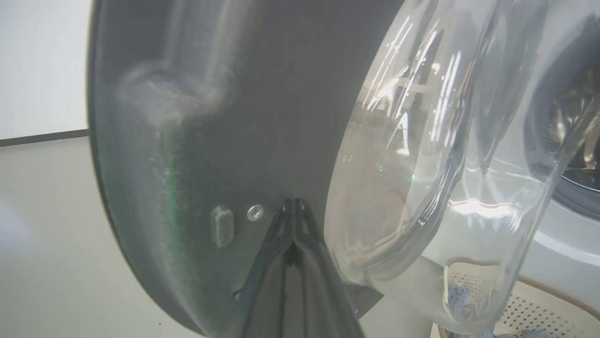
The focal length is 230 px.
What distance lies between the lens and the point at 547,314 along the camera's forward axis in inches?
16.29

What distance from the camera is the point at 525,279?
16.75 inches

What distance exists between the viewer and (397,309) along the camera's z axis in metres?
0.506

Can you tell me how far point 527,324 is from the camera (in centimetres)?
43.2

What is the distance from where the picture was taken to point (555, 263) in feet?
1.305

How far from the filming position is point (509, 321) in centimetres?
44.6
